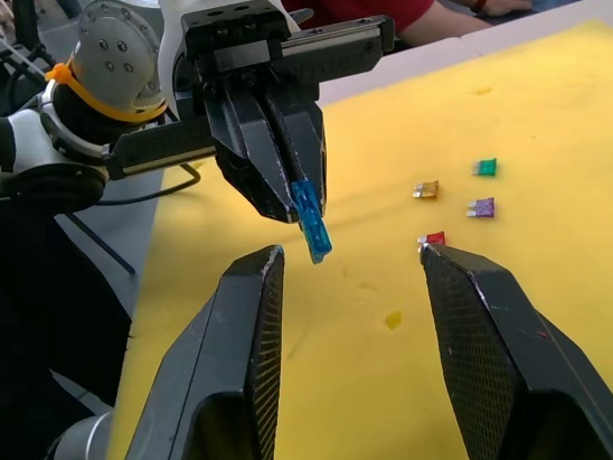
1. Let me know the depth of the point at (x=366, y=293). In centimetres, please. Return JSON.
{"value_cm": 28.9}
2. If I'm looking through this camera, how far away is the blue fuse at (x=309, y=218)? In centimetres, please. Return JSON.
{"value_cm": 10.8}
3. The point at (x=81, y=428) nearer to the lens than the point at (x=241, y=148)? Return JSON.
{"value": false}
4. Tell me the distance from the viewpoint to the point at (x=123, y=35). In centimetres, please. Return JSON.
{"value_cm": 22.9}
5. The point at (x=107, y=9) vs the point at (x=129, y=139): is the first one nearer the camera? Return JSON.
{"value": false}
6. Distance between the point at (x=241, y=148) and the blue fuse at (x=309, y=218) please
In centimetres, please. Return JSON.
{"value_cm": 3.6}
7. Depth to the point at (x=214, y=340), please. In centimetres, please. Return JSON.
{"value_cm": 6.6}
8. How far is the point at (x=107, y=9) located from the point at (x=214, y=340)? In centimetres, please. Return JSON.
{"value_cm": 22.4}
